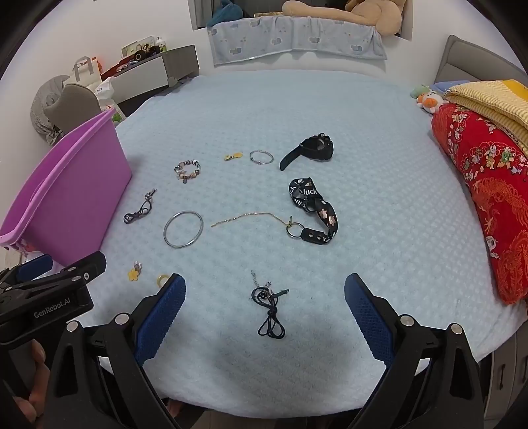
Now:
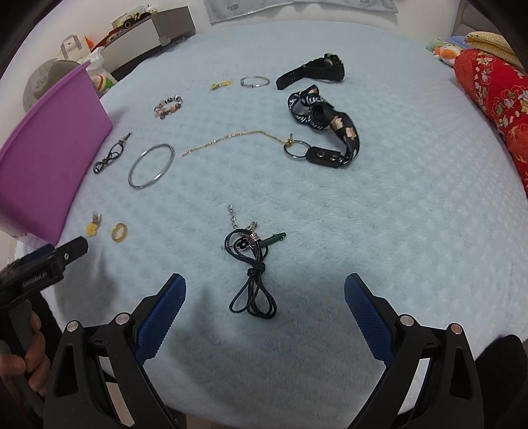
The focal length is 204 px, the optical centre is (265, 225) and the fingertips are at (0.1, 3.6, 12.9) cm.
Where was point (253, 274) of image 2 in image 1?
[271, 314]
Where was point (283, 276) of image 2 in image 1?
[288, 315]
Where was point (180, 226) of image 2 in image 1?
[218, 283]
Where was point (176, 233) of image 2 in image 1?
[216, 288]
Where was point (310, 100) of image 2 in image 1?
[306, 192]
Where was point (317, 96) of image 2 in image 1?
[311, 189]
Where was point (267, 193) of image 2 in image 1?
[276, 263]
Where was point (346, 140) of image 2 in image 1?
[328, 225]
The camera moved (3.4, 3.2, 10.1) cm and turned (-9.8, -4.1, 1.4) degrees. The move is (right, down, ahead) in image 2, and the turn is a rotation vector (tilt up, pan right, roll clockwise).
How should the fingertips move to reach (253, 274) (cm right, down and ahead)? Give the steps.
In image 1: (271, 314)
Lens distortion: small
Corrected for the turn = (271, 314) rotated by (9.8, 4.1, -1.4) degrees = (287, 275)
Disparity in x = 287 - 253 = 34 px
Pixels from centre = 287 - 265 = 22 px
Depth = (focal length * move right - pixels from centre * move ahead) / disparity = (204 * 3.4 - 22 * 10.1) / 34 = (693.6 - 222.2) / 34 = 471.4 / 34 = 13.9 cm
Right of the camera: about -0.8 cm
Down from the camera: about 3.5 cm
Offset = (right, down, depth) - fingertips = (-0.8, 3.5, 13.9) - (0.1, 3.6, 12.9) = (-0.9, -0.1, 1.0) cm
Between the fingers? maybe
